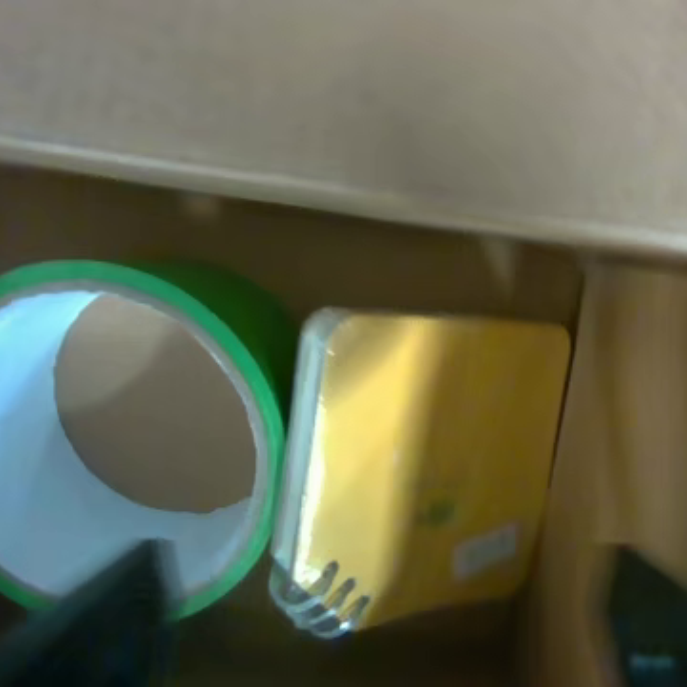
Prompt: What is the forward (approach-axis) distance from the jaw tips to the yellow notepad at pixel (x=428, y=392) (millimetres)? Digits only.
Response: 60

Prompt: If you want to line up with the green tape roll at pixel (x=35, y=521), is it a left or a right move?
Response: left

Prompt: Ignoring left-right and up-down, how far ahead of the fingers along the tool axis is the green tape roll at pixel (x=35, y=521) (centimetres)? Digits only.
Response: 6.0

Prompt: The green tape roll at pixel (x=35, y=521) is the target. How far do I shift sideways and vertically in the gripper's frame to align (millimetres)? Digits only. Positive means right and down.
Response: -96, 43

